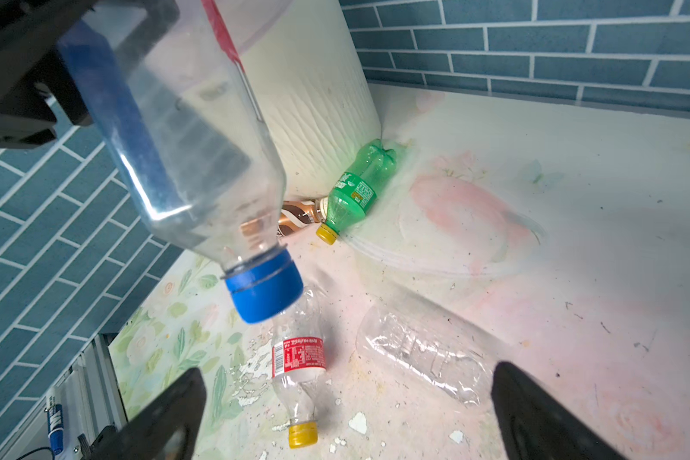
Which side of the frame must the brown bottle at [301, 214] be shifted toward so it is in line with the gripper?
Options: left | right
right

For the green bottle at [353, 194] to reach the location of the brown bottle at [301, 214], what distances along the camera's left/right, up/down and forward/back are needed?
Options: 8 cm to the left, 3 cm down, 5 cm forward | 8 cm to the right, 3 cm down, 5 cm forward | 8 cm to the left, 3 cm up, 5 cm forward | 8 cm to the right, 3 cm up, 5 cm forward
8 cm to the left, 3 cm down, 5 cm forward

